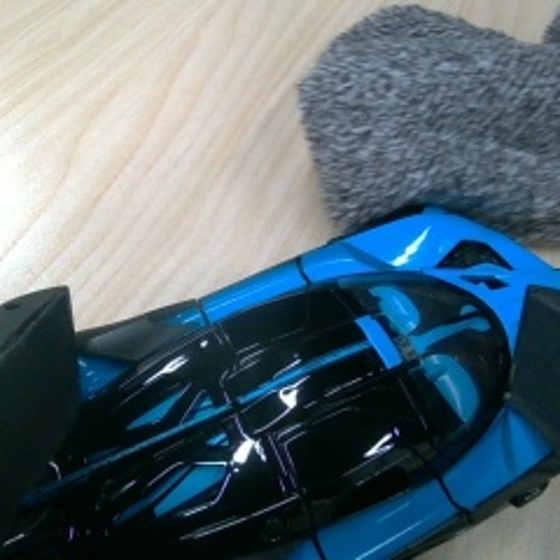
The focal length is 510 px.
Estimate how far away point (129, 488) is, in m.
0.08
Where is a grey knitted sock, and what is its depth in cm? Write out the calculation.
Pixel: (449, 110)
Edges: (518, 43), (525, 239)
Size in the image = √((525 − 518)² + (239 − 43)²) = 196 px
Real size ≈ 5.4 cm
Depth = focal length × real size / size in the image = 510 × 5.4 / 196 = 14.1 cm
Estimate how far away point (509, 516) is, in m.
0.11
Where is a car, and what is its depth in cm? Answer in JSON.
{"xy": [302, 430], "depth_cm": 8.5}
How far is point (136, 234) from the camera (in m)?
0.15
